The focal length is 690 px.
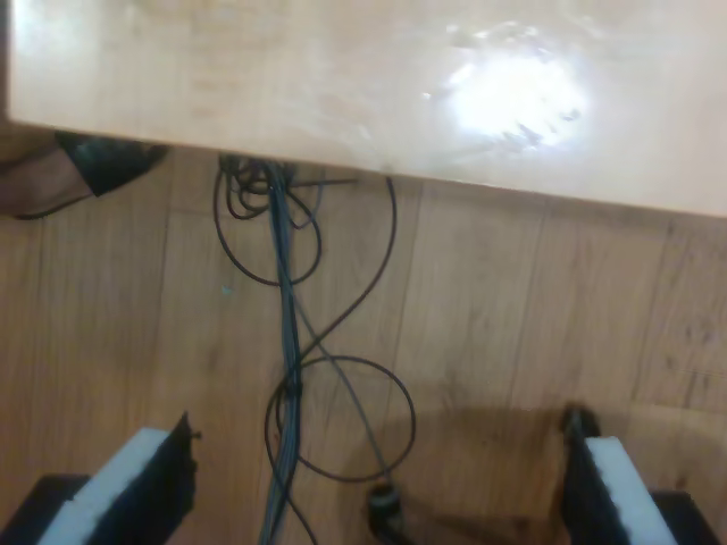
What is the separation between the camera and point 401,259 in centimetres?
43.8

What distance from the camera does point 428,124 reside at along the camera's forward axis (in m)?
0.33

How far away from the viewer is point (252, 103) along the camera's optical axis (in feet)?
1.09

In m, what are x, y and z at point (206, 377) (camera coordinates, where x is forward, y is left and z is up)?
(0.459, 0.110, -0.071)

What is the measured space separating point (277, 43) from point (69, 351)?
258mm

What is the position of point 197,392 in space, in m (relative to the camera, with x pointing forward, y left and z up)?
(0.461, 0.116, -0.081)

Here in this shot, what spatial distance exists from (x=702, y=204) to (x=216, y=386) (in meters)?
0.31

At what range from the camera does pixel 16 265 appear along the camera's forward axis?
0.45 metres

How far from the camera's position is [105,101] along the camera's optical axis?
0.33m

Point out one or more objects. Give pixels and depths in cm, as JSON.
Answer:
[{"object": "wooden floor", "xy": [511, 329], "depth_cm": 44.2}]

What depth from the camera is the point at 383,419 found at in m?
0.46

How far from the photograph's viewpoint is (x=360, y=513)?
0.48m

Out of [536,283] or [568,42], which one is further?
[536,283]

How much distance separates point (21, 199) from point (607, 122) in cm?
34.3

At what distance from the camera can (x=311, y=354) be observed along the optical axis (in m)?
0.45

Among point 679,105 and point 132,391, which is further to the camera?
point 132,391

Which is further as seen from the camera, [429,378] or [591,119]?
[429,378]

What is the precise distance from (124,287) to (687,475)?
0.39m
